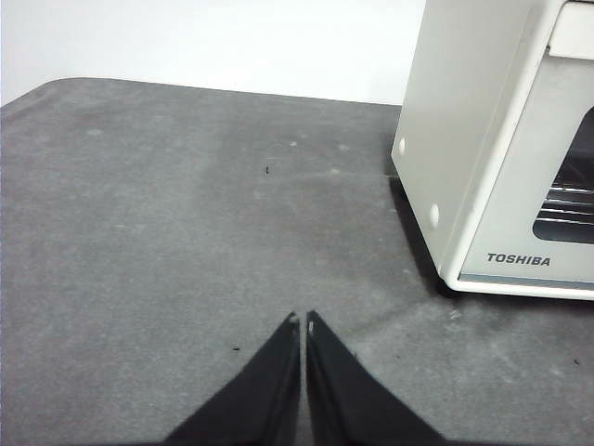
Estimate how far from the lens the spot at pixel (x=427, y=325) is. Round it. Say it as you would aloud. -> Twenty-nine centimetres.
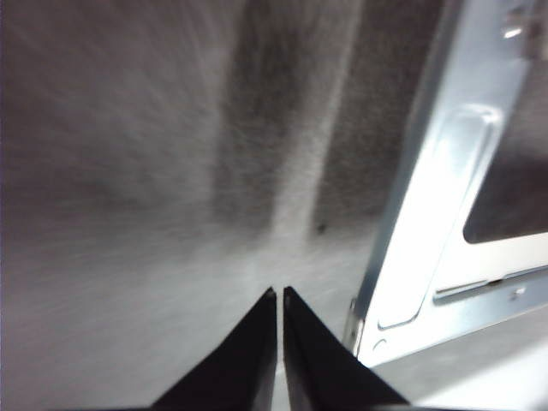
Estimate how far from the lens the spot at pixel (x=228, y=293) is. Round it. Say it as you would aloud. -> Fourteen centimetres.
